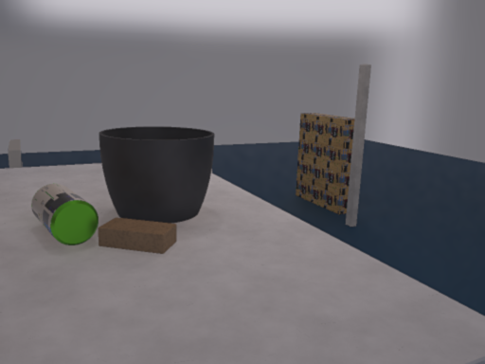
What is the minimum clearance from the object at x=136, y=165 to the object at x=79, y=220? ~2.0 inches
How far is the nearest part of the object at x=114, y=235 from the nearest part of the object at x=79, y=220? ~0.4 inches
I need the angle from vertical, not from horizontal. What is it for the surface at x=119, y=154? ~3 deg
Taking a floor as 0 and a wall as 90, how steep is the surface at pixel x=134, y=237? ~90 deg
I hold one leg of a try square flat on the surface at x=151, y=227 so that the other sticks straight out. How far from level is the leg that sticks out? ~90 deg
